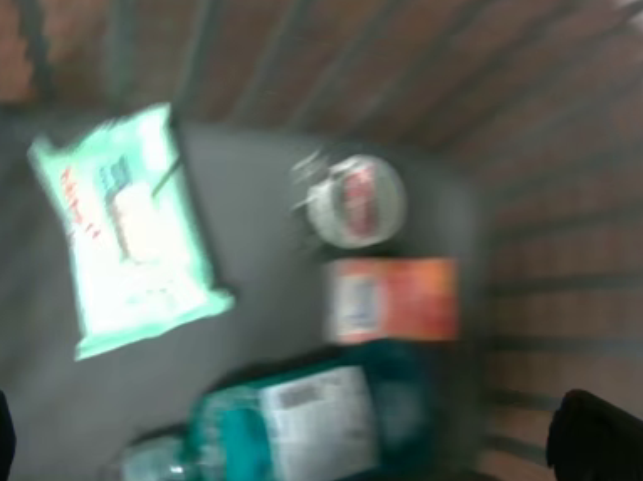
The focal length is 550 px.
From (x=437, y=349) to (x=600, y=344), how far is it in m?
0.101

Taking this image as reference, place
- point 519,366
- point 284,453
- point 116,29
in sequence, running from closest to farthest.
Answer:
point 116,29 < point 284,453 < point 519,366

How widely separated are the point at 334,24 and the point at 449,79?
0.082 meters

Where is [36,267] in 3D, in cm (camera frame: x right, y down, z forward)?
(-16.2, 1.5, 29.7)

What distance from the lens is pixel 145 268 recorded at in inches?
12.55

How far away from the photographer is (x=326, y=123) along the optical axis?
337 mm

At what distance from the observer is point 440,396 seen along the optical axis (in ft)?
1.203

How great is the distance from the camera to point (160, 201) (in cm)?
32.7

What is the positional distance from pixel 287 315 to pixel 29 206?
167 millimetres

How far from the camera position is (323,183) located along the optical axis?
0.363 m

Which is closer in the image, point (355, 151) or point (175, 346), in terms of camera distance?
point (175, 346)

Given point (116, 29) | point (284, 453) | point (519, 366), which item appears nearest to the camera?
point (116, 29)

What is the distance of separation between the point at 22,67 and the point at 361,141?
207mm

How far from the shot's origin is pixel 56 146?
310mm

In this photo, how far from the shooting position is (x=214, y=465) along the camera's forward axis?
0.937ft

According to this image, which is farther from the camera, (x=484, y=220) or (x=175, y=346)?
(x=484, y=220)

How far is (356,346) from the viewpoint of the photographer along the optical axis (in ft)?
1.113

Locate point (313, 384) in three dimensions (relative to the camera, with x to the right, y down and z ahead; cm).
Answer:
(-0.5, 8.0, 30.6)

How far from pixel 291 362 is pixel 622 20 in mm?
249

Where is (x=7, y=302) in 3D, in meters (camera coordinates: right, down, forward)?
(-0.173, 0.034, 0.289)

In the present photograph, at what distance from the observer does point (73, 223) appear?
12.10 inches

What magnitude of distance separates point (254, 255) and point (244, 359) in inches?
2.55

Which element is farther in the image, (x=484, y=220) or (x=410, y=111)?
(x=484, y=220)
